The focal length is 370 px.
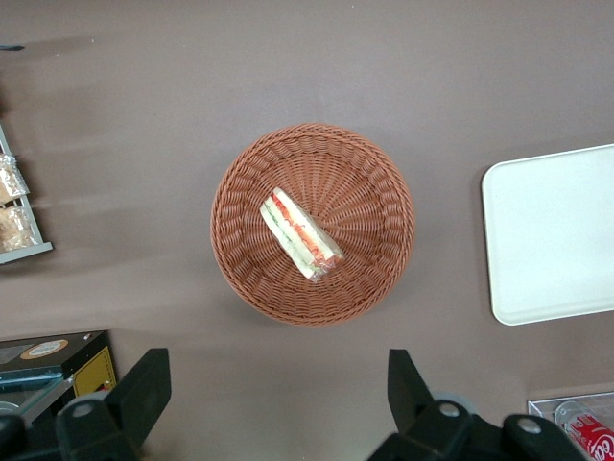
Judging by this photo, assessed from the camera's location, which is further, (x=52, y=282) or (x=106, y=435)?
(x=52, y=282)

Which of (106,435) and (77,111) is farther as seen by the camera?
(77,111)

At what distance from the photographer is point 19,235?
551 mm

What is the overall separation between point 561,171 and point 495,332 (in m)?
0.276

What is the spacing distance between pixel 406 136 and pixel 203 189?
0.323 meters

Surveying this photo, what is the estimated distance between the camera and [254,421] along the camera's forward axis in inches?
25.46

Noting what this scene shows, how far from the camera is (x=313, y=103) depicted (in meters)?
0.559

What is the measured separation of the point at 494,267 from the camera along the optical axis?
59.5 centimetres

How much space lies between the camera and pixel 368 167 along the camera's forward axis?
54.0cm

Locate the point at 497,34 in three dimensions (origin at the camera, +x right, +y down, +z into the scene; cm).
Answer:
(27.5, -29.5, 54.1)

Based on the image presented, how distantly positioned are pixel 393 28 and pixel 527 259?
0.413 m

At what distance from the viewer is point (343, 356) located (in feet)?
2.054

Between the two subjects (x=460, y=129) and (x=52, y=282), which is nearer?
(x=460, y=129)

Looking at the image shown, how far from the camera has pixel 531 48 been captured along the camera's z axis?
1.783ft

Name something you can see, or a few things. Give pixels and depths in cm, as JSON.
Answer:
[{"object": "round reddish-brown basket", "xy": [365, 192], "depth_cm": 56.6}, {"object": "cream tray", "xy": [556, 230], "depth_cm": 58.5}, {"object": "sandwich", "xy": [300, 234], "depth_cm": 49.2}]

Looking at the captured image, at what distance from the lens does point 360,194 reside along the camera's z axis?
56.7 cm

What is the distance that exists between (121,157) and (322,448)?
59.3 cm

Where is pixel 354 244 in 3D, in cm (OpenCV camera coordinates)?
(7.0, 1.4, 57.9)
